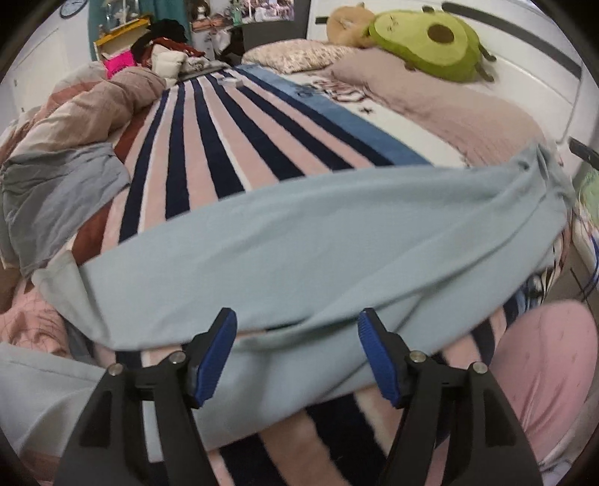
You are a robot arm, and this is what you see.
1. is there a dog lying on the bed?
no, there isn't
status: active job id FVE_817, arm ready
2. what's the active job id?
FVE_817
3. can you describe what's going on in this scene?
a gripper is reaching over a bed covered with pink, white and navy stripes, with a long pale blue-green piece of fabric spread across it. pillows and plush toys sit near the white headboard, and there's rumpled bedding along the left side. more clutter is visible in the background.
4. How far away does the long pale blue-green soft-fabric pants at (x=285, y=239) sit from the point where this was shot? Roughly is fine. Reply in plain English.
The image puts the long pale blue-green soft-fabric pants at (x=285, y=239) at a depth of 20 cm.
5. Can you tell me which is farther away, the spot at pixel (x=367, y=194) or the spot at pixel (x=190, y=375)? Reply in plain English.
Depth comparison of the spot at pixel (x=367, y=194) and the spot at pixel (x=190, y=375): the farther is the spot at pixel (x=367, y=194).
6. Work out how far the spot at pixel (x=440, y=231) is from the camera's viewpoint. Roughly is fine. Reply in plain English.
The estimated depth of the spot at pixel (x=440, y=231) from the camera is 19 cm.
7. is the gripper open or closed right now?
it's open
8. the depth at the spot at pixel (x=371, y=78)? Roughly is fine. Reply in plain English.
The camera sees the spot at pixel (x=371, y=78) at a depth of 44 cm.
